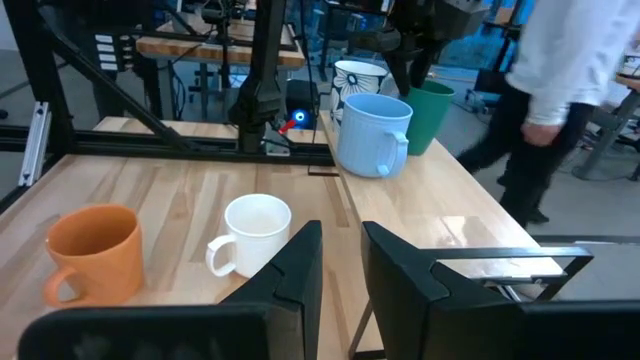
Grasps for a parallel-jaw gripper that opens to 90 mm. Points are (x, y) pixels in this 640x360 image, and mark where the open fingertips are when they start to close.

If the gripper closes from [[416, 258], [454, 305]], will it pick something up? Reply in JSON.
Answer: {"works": false, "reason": "off_balance"}

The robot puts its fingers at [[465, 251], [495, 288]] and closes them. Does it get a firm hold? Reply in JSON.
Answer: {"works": true}

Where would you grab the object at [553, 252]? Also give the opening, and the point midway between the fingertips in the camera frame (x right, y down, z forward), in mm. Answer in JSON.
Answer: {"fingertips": [[491, 242], [517, 288]], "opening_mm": 59, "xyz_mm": [179, 84, 312]}

